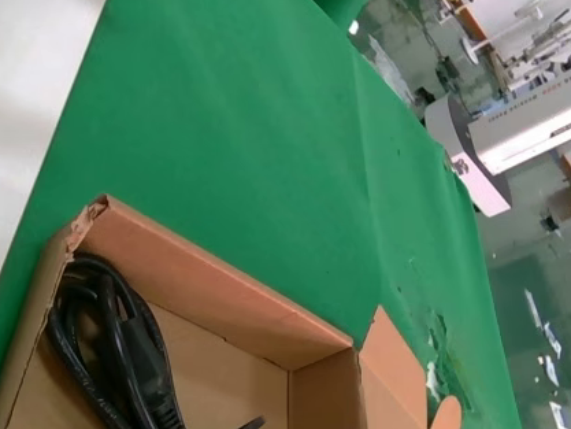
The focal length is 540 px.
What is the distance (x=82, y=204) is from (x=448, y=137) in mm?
2701

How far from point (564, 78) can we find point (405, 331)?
2694mm

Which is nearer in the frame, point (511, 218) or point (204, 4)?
point (204, 4)

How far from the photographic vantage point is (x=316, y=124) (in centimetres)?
52.8

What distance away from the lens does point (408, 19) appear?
4258 millimetres

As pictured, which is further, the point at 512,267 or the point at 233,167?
the point at 512,267

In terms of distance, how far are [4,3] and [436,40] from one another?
184.25 inches

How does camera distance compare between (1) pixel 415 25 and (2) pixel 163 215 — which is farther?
(1) pixel 415 25

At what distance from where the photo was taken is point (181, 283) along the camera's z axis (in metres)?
0.26

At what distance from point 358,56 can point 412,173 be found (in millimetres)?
165

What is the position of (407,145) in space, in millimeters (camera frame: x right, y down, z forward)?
(156, -87, 701)

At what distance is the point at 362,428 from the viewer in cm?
28.9

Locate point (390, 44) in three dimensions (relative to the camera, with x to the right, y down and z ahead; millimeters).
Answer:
(700, -1128, 3662)

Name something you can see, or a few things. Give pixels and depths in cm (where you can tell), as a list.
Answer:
- cord (115, 350)
- box floor (233, 381): 30.0 cm

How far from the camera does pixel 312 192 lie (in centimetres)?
46.7

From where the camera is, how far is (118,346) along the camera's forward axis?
220 millimetres

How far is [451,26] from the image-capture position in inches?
196.98

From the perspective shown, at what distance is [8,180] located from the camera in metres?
0.24
